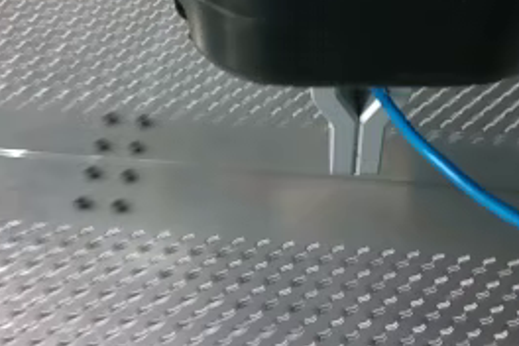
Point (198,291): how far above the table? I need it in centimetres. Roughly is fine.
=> Point (198,291) is 0 cm above the table.
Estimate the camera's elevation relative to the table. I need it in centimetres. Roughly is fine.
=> The camera is 43 cm above the table.
